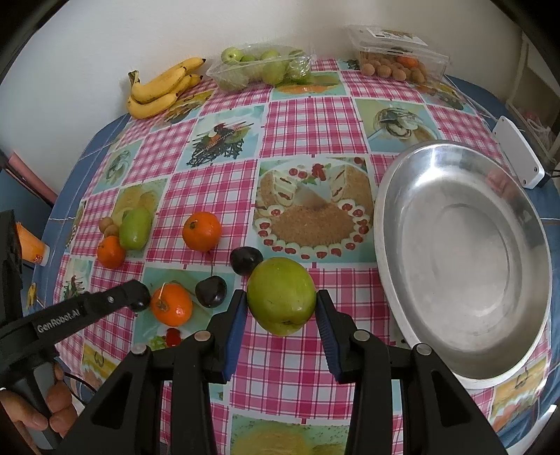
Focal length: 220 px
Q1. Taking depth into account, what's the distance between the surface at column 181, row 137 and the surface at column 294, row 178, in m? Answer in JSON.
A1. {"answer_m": 0.212}

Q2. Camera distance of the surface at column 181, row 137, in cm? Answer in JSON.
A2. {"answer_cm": 28.6}

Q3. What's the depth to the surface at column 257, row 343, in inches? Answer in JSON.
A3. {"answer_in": 6.0}

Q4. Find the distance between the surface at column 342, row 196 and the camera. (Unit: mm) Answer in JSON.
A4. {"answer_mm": 190}

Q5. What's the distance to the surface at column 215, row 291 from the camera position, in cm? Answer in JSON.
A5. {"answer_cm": 15.9}

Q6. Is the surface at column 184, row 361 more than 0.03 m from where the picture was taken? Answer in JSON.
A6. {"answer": true}

